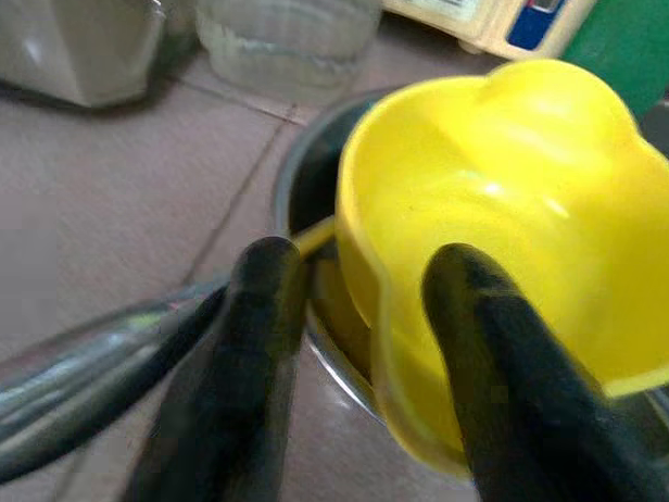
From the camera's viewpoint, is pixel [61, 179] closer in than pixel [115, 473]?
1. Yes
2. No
2
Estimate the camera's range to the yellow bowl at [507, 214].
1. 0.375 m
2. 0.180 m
2
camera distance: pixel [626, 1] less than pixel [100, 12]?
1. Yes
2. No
2
